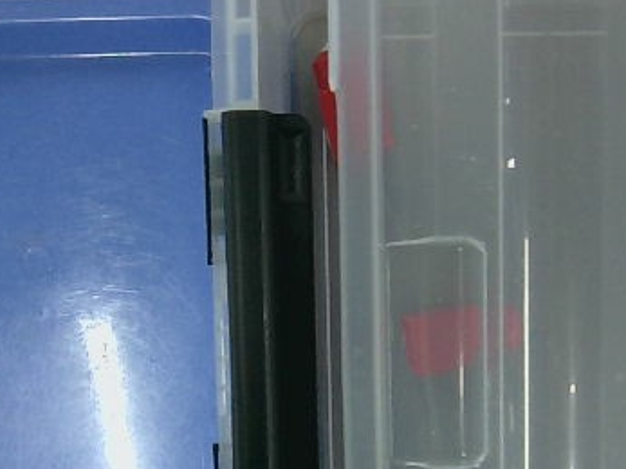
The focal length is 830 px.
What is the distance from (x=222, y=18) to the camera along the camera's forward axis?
30.6 centimetres

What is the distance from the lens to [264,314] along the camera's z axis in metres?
0.300

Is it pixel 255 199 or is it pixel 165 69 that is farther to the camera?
pixel 165 69

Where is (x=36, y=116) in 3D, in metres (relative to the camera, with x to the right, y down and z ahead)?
(-0.153, -0.065, 0.467)

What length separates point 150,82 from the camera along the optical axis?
0.469 m

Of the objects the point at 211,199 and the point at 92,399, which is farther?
the point at 92,399

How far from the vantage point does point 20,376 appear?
0.466 m

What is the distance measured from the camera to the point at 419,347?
31.5 centimetres

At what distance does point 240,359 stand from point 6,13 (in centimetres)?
25.5

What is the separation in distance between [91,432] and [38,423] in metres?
0.030

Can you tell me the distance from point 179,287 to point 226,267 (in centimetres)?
17.2

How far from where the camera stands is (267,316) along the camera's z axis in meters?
0.300

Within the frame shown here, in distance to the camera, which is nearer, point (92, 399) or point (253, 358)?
point (253, 358)

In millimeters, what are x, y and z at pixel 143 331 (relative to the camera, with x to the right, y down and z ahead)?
(-96, 55, 468)

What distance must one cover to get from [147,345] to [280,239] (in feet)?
0.632

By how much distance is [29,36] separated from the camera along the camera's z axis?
45.3 cm

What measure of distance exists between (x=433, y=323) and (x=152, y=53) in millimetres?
241

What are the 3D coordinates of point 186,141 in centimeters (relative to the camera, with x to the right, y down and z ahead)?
(-7.0, -5.1, 46.9)

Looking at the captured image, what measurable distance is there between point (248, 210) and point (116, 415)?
22.1 centimetres

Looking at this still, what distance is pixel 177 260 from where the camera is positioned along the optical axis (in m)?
0.468

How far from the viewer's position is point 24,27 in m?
0.448
